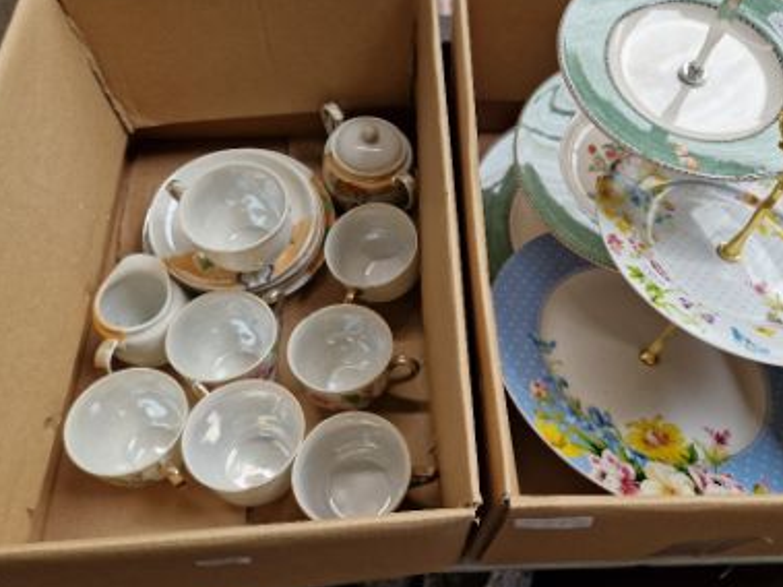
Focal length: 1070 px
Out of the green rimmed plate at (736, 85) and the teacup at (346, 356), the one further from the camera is the teacup.
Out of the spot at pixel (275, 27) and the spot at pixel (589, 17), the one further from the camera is the spot at pixel (275, 27).
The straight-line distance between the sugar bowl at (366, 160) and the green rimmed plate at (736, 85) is 313 millimetres.
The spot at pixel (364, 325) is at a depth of 841 millimetres.
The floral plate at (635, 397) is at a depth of 806 millimetres.
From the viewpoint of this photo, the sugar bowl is 870 millimetres away.
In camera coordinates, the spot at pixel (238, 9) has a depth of 836 millimetres.
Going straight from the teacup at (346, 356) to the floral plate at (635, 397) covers 229 millimetres.
